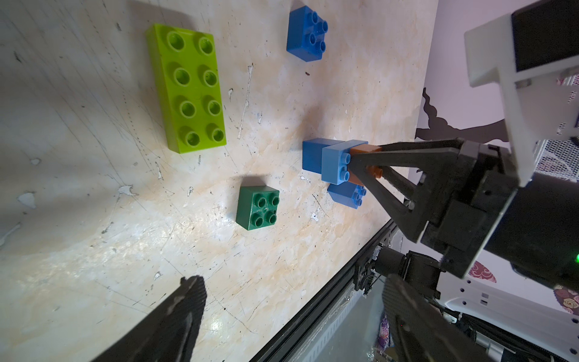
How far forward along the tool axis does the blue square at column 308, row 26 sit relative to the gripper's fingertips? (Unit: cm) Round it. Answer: 15 cm
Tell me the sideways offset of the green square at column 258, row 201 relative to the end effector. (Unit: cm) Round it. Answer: left by 3 cm
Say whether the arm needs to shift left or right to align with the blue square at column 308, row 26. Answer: right
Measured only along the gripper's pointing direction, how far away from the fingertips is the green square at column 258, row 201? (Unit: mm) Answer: 78 mm
